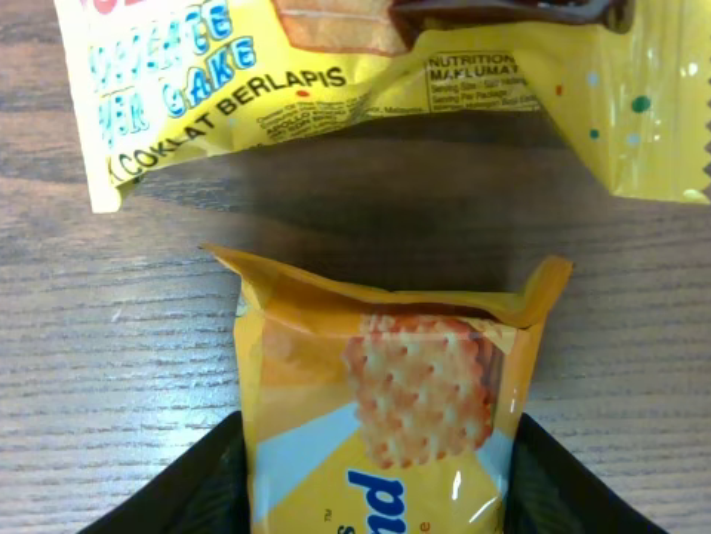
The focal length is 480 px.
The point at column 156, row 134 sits 75 mm from the camera.
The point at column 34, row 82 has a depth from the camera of 98 mm.
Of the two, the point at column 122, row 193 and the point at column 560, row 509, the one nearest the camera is the point at column 560, row 509.
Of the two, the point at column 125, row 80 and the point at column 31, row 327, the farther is the point at column 31, row 327.
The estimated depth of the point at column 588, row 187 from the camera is 97 mm.
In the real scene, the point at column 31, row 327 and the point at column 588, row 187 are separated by 123 mm, point to point.
